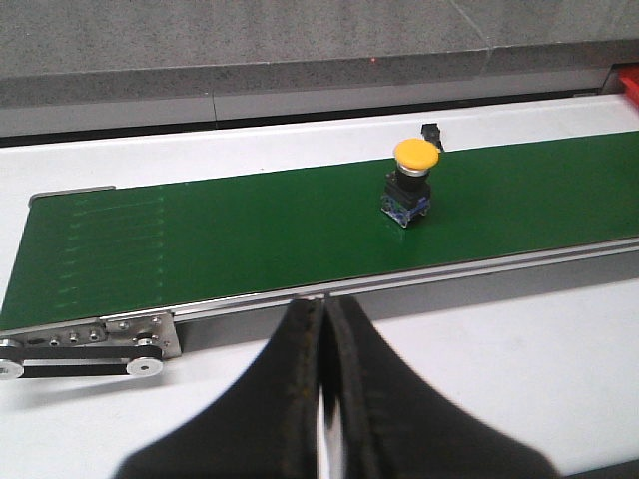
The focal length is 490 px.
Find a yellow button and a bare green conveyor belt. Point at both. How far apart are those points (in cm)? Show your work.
Yellow button: pixel (415, 154), depth ≈ 40.3 cm
Bare green conveyor belt: pixel (110, 251), depth ≈ 42.0 cm
Offset in the image plane ≈ 27.0 cm
Depth offset = 42.0 - 40.3 = 1.7 cm
Total distance = sqrt(offset in the image plane^2 + depth offset^2) = sqrt(27.0^2 + 1.7^2) = 27.1 cm
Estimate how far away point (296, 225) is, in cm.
44.8
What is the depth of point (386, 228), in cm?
44.7
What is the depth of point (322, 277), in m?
0.406
